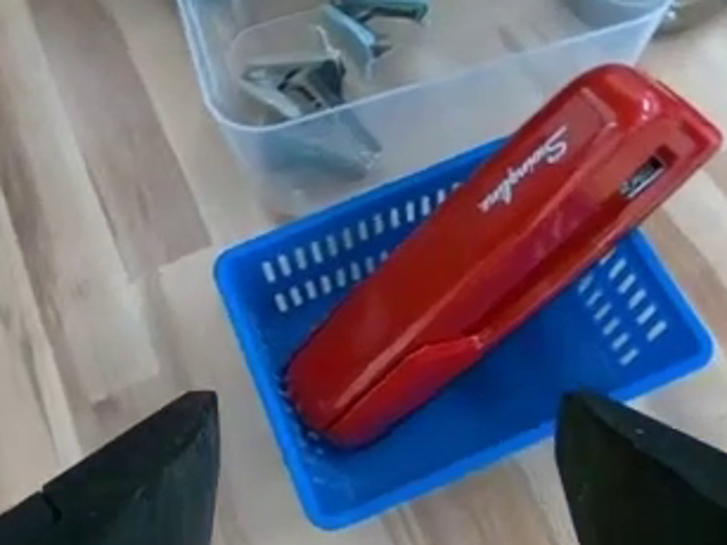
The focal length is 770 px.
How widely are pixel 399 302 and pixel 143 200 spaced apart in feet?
0.58

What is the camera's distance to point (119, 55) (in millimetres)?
420

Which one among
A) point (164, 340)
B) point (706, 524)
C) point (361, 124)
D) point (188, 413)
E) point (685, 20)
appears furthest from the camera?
point (685, 20)

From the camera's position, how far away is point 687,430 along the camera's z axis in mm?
319

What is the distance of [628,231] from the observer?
0.26 metres

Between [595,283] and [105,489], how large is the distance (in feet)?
0.90

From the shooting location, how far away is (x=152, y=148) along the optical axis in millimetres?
392

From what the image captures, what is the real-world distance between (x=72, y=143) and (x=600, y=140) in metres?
0.28

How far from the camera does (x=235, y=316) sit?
285 mm

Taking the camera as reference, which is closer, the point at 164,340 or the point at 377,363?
the point at 377,363

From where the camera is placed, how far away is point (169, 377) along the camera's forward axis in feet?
1.11

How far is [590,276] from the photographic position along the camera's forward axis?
319mm

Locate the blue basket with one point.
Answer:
[505, 441]

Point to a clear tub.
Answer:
(382, 36)

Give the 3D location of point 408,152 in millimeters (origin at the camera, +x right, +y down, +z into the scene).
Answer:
(20, -54, 352)

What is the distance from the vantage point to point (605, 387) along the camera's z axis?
326 mm

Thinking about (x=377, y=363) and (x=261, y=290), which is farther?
(x=261, y=290)

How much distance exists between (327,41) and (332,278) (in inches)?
5.85

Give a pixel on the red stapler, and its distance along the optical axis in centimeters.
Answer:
(505, 249), 24.5 centimeters

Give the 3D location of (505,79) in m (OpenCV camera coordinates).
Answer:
(0.058, -0.079, 0.318)
